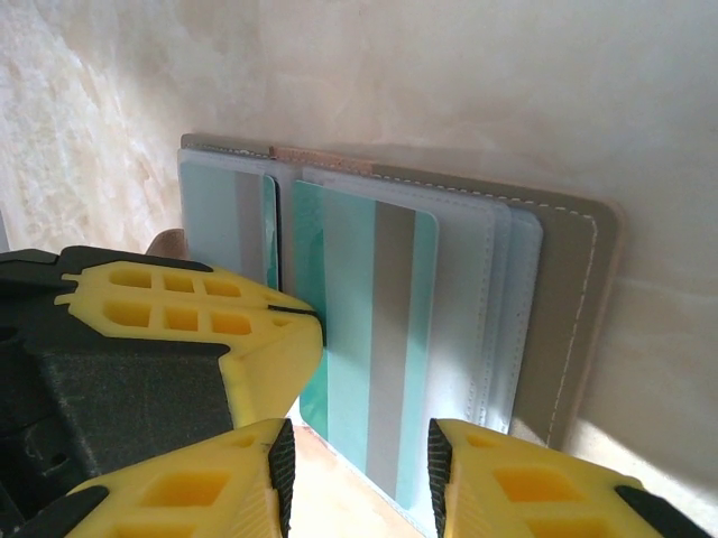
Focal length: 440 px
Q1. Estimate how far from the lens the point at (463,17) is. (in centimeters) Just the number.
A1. 9.0

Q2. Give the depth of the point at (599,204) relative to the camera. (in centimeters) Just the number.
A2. 8.2

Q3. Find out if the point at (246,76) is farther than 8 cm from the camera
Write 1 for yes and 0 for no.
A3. 1

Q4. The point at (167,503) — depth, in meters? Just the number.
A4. 0.069

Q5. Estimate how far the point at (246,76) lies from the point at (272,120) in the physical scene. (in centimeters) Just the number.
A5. 1.8

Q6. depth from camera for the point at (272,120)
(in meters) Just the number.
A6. 0.139

